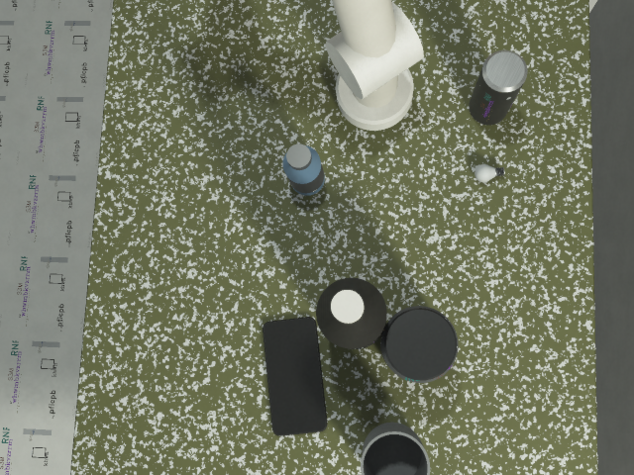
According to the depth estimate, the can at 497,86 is 85.1 centimetres from the camera.
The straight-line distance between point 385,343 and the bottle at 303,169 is 23.7 centimetres.
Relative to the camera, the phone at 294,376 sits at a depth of 94.1 centimetres.
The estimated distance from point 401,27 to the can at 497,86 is 13.7 centimetres.
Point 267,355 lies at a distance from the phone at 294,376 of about 4.5 centimetres.
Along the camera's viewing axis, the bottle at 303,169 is 88.5 centimetres out.
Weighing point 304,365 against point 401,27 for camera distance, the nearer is point 401,27.
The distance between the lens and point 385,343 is 80.3 centimetres.
